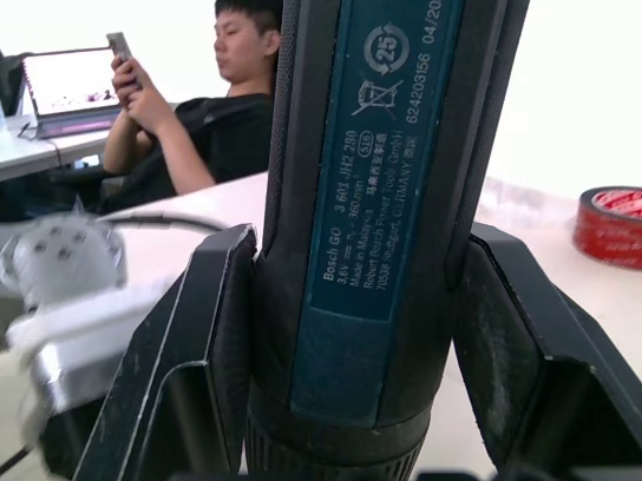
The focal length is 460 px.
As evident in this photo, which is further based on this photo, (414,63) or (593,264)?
(593,264)

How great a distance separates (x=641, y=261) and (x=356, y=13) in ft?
1.857

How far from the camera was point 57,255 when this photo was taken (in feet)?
0.619

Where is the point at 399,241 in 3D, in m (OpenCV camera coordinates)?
(0.011, 0.000, 0.069)

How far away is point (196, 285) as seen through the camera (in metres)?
0.068

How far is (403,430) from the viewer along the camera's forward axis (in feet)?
0.284

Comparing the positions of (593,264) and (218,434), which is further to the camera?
(593,264)

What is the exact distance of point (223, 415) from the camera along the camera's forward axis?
6.5cm

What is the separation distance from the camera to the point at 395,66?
61mm

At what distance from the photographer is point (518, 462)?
0.066 metres

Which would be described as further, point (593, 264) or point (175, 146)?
point (175, 146)

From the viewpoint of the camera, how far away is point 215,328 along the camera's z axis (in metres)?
0.062

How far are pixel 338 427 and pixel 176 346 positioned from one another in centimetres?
3.7

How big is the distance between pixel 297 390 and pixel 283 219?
0.031 m

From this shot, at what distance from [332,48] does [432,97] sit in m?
0.015

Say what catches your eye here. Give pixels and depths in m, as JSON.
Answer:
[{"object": "screwdriver", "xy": [379, 178], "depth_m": 0.066}]

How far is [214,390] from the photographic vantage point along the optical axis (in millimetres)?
61

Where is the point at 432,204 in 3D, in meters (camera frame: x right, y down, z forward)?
(0.016, -0.005, 0.067)
